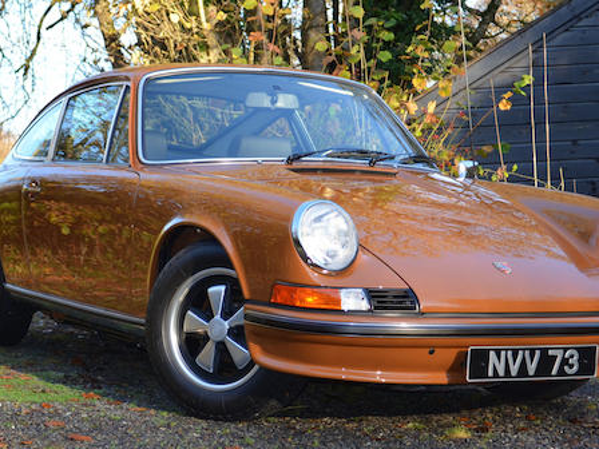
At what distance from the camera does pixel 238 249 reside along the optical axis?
3.42 m

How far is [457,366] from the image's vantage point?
3.25m

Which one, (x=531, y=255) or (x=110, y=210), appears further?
(x=110, y=210)

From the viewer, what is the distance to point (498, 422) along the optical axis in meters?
3.89

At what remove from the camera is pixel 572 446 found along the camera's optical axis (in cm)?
351

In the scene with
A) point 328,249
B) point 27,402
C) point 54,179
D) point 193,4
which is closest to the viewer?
point 328,249

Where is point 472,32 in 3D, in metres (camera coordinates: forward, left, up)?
(19.41, -3.66, 4.05)

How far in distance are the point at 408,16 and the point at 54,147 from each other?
38.1ft

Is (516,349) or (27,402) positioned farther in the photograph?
(27,402)

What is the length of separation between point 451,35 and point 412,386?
14.3m

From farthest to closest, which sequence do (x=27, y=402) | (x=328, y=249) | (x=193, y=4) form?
(x=193, y=4), (x=27, y=402), (x=328, y=249)

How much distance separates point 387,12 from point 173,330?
11.9m

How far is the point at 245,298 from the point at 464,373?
2.74ft

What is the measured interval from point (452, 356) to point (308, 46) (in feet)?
36.0

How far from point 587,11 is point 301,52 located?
4.24 m

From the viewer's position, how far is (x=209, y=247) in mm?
3586

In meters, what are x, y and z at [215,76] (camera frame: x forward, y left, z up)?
(4.61, 0.42, 0.74)

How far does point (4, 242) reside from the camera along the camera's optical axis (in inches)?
204

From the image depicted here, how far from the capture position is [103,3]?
11.8 metres

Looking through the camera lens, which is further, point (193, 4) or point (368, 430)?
point (193, 4)

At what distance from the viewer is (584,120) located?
12853 mm

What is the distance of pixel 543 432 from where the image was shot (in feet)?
12.3

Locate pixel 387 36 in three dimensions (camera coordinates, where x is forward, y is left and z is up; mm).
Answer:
(8694, -828, 1776)
